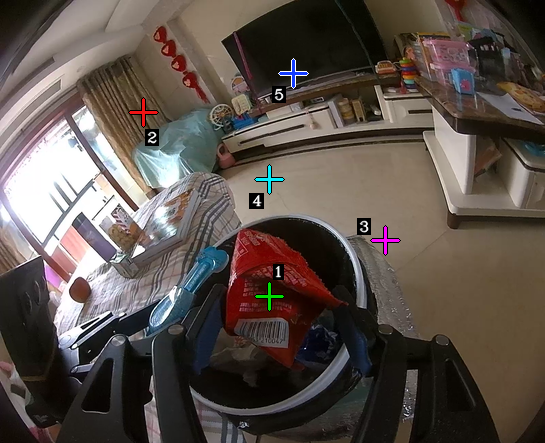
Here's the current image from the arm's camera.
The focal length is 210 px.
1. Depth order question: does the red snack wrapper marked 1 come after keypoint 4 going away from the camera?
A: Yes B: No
B: No
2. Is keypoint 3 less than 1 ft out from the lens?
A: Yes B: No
B: No
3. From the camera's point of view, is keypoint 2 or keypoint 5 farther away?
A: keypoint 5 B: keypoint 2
B: keypoint 2
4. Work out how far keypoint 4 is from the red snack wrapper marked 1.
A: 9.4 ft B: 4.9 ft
B: 4.9 ft
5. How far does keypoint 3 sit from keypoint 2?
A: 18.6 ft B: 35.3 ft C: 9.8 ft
C: 9.8 ft
